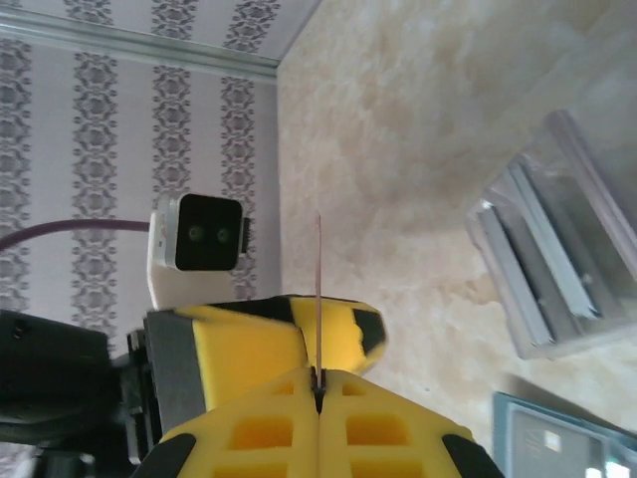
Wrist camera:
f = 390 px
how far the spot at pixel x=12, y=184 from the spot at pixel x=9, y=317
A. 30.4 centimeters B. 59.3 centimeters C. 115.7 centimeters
B.
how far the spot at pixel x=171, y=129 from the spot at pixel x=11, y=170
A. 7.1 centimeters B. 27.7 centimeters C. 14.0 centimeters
B.
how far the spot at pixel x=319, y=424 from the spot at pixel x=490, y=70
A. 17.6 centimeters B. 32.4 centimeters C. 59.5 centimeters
B.
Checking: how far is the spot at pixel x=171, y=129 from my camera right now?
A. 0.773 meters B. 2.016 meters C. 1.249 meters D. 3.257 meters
A.
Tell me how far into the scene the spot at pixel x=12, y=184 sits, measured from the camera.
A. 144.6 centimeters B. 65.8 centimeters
B.
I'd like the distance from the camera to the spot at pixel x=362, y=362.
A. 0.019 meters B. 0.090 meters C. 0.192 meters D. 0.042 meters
C.
